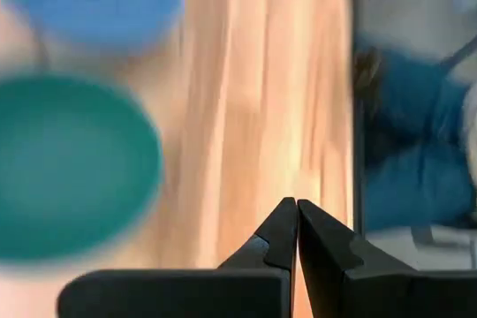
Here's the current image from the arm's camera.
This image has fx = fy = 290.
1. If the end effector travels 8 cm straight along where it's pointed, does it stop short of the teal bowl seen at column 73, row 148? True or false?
True.
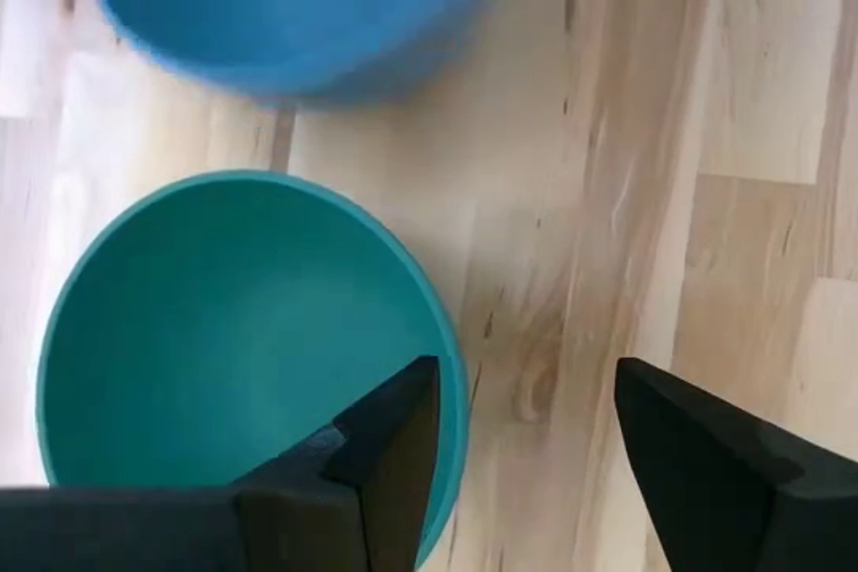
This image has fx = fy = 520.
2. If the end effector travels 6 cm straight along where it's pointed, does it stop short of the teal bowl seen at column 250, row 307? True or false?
True.
